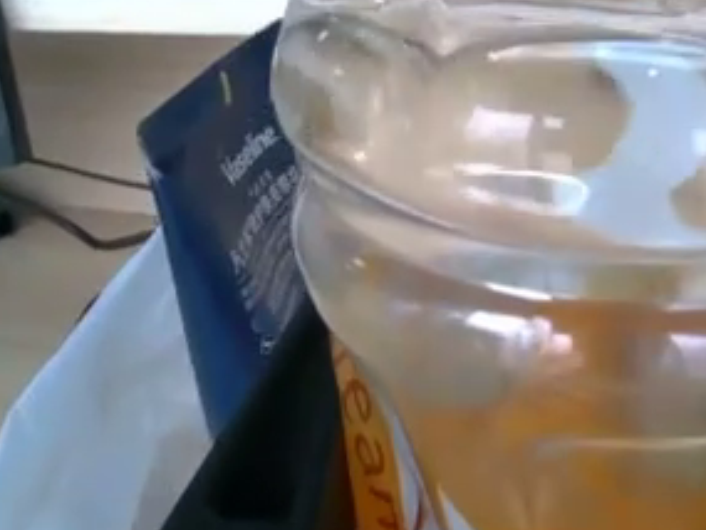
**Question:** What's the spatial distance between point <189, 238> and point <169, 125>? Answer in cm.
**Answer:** 2.4 cm

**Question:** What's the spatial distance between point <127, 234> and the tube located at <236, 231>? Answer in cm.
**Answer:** 43.0 cm

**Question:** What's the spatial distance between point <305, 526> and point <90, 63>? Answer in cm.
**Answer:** 51.1 cm

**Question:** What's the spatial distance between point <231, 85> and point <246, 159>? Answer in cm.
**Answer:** 1.8 cm

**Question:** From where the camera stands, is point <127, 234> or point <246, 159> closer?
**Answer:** point <246, 159>

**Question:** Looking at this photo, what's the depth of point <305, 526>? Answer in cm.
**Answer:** 8.0 cm

